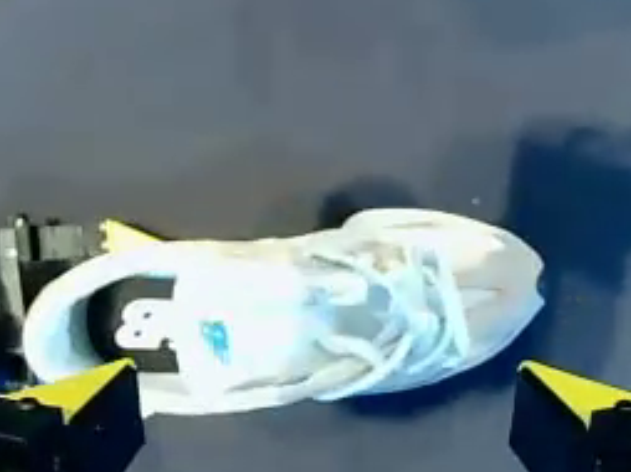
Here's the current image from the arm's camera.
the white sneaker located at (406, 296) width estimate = 0.08 m
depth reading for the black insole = 0.28 m
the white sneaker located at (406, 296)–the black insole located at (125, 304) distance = 0.16 m
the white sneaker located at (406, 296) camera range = 0.25 m
